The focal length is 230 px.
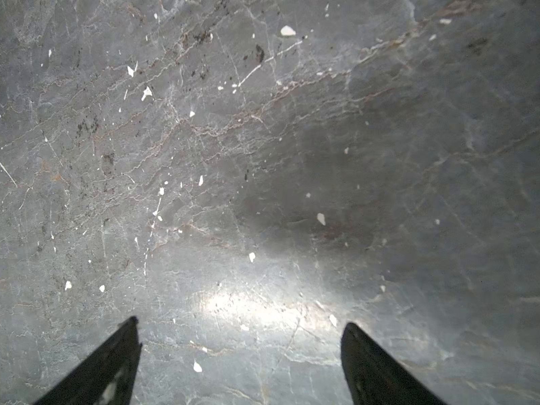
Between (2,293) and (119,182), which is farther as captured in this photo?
(2,293)

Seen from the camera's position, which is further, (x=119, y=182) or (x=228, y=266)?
(x=119, y=182)

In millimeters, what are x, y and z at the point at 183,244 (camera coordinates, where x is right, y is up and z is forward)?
(-67, -30, 165)

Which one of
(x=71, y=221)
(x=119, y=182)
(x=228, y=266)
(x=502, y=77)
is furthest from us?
(x=71, y=221)

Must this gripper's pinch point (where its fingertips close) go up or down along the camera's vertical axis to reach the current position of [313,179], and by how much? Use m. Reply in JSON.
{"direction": "up", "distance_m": 0.063}

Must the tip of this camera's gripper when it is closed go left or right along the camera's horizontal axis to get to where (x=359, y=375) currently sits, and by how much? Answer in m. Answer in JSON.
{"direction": "right", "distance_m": 0.044}

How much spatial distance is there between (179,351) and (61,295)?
152 mm

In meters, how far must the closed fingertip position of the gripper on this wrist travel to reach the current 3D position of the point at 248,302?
0.062

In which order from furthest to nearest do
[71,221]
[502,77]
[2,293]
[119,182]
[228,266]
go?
[2,293]
[71,221]
[119,182]
[228,266]
[502,77]

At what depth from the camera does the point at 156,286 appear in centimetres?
17.5

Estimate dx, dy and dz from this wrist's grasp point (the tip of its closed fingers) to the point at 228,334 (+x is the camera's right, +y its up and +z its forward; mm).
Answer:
(-18, -38, 66)

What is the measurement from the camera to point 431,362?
128 millimetres

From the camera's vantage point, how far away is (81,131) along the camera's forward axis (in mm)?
188

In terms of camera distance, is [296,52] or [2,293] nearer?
[296,52]

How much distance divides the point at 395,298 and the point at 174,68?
0.646 ft

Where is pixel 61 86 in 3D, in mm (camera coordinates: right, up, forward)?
(-198, 104, 192)

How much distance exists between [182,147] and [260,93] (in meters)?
0.066

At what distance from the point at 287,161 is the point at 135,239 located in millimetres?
139

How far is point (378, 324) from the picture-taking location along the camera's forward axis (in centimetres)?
13.3

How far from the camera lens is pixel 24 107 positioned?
0.690 feet

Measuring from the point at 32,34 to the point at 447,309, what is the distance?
0.393 m

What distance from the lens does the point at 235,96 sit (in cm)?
14.7

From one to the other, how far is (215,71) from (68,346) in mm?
292

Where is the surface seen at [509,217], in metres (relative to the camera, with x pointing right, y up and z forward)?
(0.106, -0.006, 0.116)

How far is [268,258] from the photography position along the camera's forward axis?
148 millimetres

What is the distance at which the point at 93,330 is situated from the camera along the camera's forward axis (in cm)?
20.1

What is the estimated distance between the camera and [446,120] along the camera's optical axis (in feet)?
0.392
